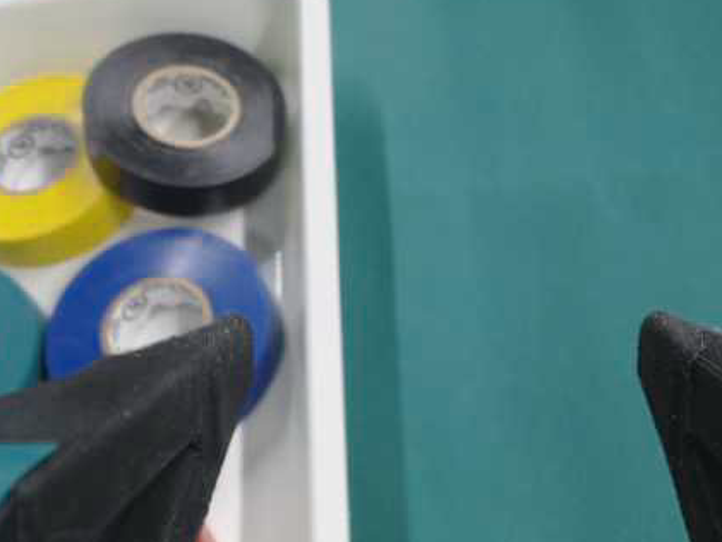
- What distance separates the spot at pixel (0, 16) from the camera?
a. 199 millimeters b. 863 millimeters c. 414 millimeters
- c.
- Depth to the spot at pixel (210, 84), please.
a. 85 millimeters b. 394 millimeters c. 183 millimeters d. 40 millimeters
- b.
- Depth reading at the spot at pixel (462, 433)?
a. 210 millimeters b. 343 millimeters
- b.
